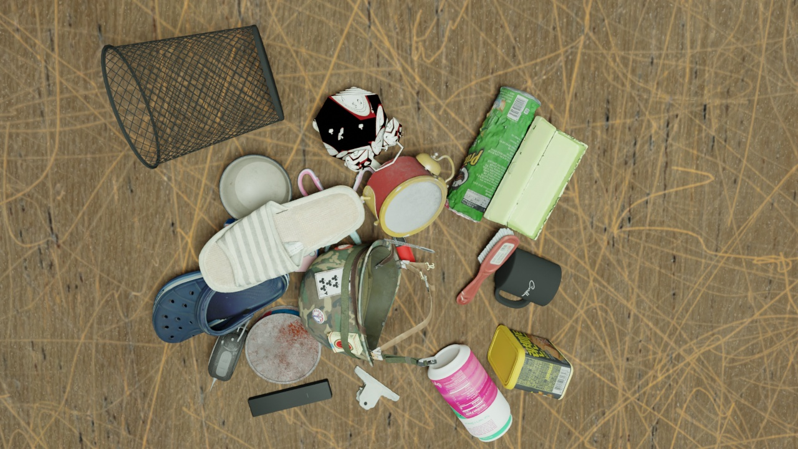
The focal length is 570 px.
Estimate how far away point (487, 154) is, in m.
0.907
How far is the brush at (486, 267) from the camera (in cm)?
99.0
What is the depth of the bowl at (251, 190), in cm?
94.0
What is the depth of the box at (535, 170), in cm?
96.6
